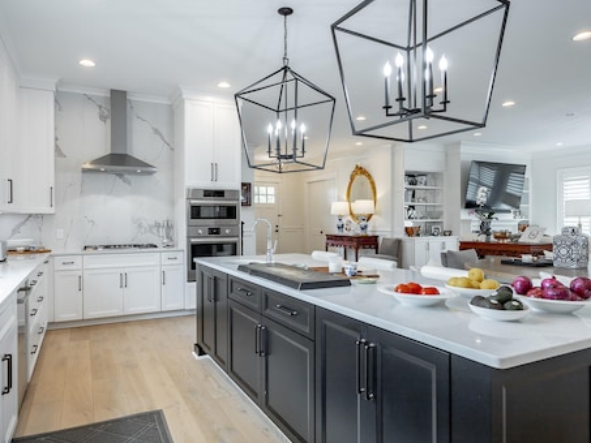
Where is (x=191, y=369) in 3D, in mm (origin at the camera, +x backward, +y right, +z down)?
(-3310, -862, 1216)

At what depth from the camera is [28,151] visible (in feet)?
14.3

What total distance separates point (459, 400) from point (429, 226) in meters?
8.10

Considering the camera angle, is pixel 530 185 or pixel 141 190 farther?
pixel 530 185

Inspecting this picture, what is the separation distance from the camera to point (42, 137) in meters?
4.41

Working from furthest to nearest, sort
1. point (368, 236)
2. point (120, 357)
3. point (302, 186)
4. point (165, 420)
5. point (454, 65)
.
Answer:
point (302, 186), point (368, 236), point (454, 65), point (120, 357), point (165, 420)

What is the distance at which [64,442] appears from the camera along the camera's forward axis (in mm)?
2199

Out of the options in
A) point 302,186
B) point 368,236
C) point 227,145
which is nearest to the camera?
point 227,145

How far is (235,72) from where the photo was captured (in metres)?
4.33

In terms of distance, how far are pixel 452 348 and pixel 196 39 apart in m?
3.31

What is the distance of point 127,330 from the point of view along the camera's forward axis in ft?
14.7

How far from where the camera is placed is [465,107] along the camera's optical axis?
5903 millimetres

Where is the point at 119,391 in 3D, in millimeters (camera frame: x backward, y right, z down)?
(-2883, -1277, 1232)

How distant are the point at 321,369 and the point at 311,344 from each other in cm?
13

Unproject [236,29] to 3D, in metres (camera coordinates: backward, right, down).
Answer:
(-3.37, -0.49, -1.56)

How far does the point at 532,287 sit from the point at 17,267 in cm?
330

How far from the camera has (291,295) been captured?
2.08 m

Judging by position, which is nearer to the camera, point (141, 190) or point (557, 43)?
point (557, 43)

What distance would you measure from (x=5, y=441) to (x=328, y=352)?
166 centimetres

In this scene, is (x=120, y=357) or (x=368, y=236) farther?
(x=368, y=236)

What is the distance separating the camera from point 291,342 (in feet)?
6.85

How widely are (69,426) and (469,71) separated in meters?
4.71

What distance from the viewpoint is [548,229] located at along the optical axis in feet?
31.1
